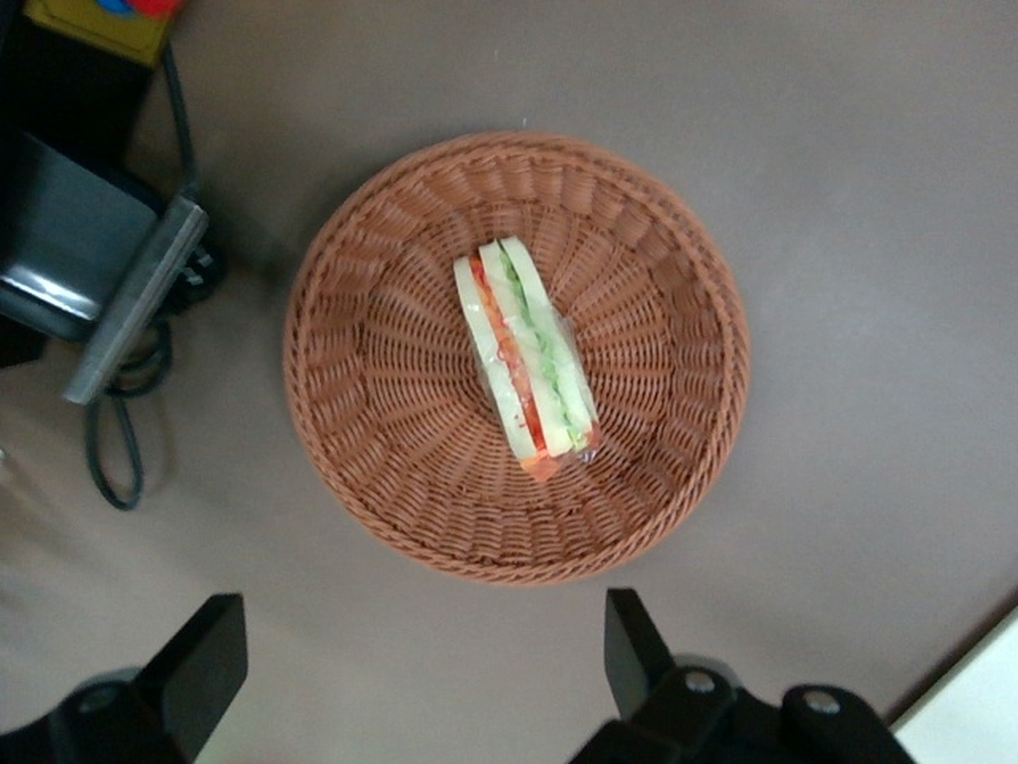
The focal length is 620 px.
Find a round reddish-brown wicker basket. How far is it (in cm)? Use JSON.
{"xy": [398, 422], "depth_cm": 44.3}
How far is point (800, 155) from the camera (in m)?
0.390
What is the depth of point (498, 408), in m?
0.332
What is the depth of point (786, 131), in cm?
38.7
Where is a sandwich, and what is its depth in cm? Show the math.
Position in the image: (528, 357)
Endpoints: (484, 373), (569, 343)
Apparent size = sqrt((569 - 484)**2 + (373 - 343)**2) = 90 px
Actual size ~ 5.0 cm
Distance = focal length * actual size / apparent size = 620 * 5.0 / 90 = 34.4 cm
